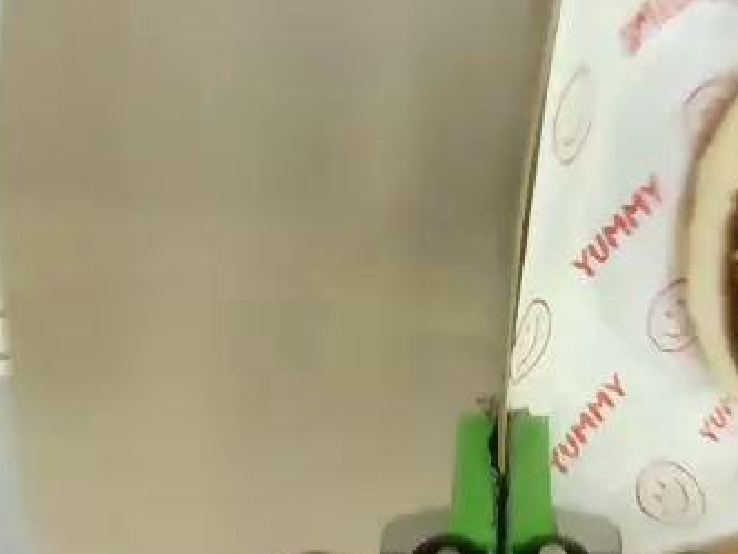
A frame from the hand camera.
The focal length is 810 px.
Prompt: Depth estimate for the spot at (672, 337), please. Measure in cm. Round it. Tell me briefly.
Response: The spot at (672, 337) appears at a camera distance of 15 centimetres.

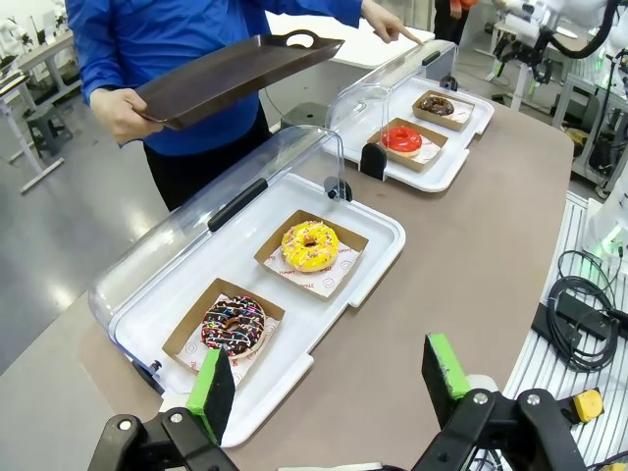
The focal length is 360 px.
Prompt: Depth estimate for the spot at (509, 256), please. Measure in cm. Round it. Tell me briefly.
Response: The spot at (509, 256) appears at a camera distance of 58 centimetres.

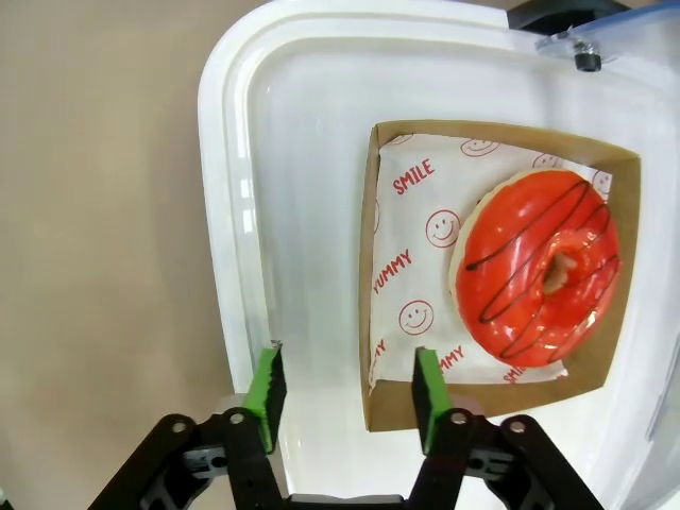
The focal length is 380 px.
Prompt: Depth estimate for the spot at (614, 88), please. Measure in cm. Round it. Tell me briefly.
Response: The spot at (614, 88) appears at a camera distance of 16 centimetres.

